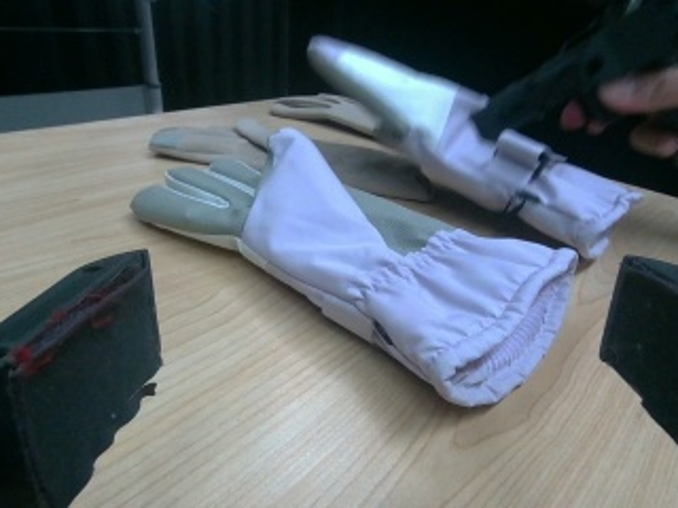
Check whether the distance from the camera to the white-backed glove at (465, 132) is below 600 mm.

yes

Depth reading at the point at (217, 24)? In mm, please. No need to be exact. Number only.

1018

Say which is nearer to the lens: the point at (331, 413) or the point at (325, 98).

point at (331, 413)

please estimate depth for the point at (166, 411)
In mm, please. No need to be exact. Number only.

160

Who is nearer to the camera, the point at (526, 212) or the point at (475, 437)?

point at (475, 437)

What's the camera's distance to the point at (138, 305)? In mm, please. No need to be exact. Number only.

79

